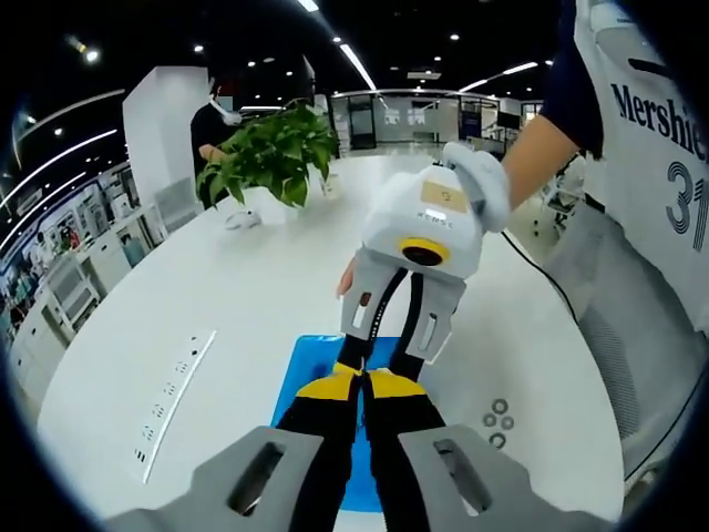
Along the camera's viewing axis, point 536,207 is 94.3in out.
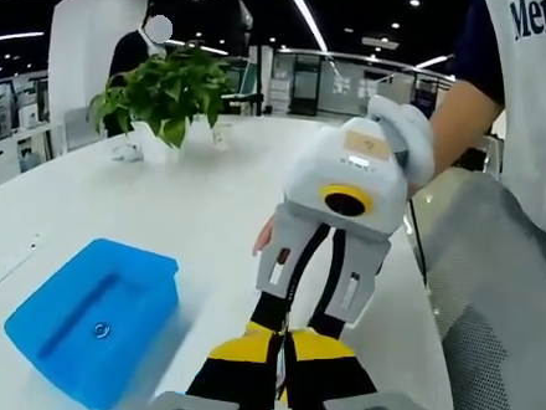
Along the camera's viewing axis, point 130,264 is 10.1in out.
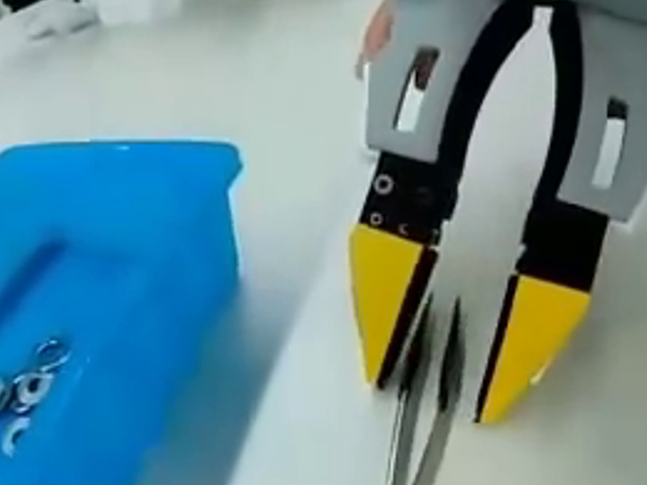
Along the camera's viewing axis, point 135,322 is 5.2in out.
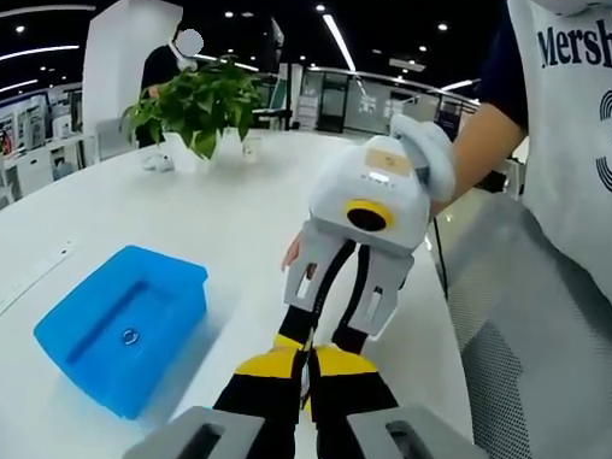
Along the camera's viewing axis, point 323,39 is 164.7in out.
